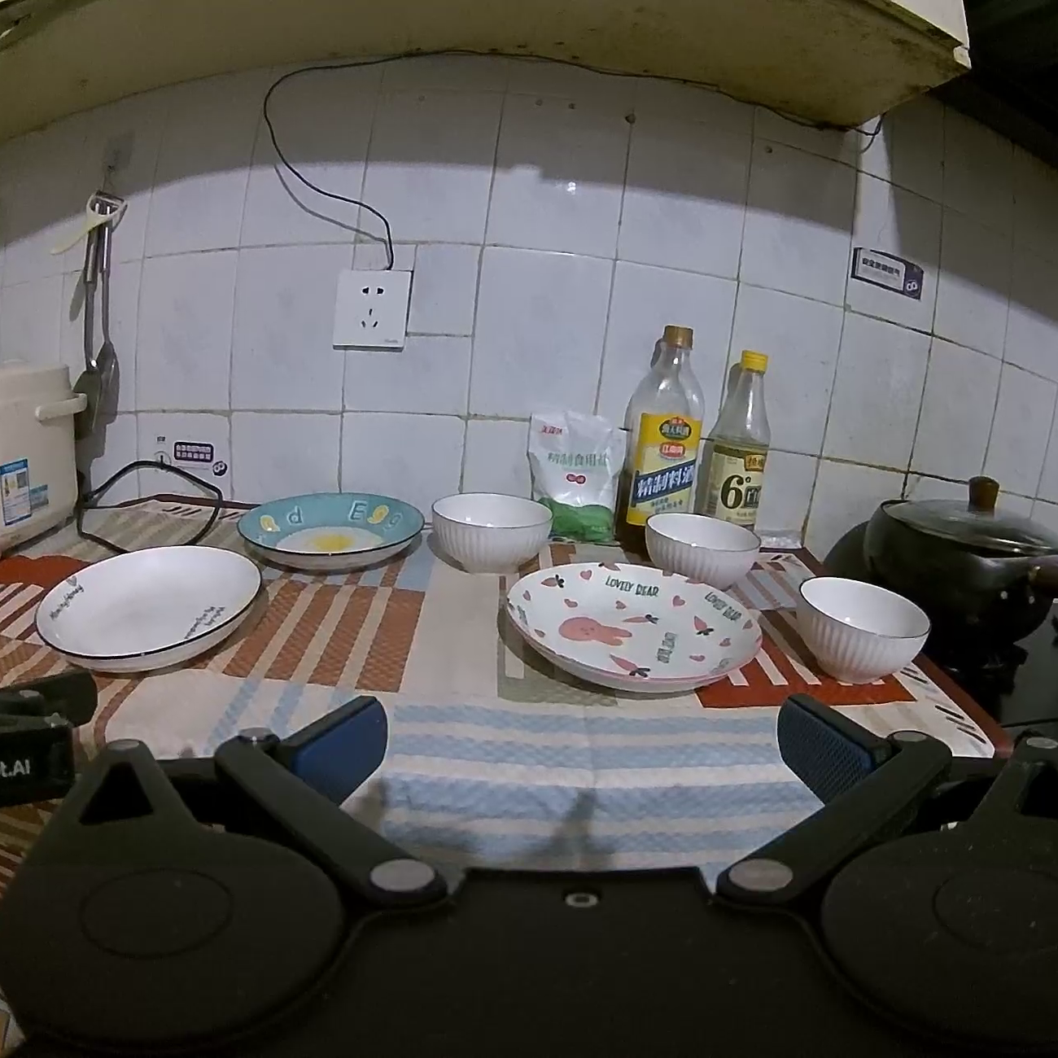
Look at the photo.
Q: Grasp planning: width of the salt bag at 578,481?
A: approximately 100 mm
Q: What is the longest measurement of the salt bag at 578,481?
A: approximately 150 mm
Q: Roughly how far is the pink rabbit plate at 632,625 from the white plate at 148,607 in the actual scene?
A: approximately 423 mm
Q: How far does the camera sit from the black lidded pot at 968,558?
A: approximately 540 mm
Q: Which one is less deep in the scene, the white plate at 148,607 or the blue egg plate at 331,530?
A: the white plate
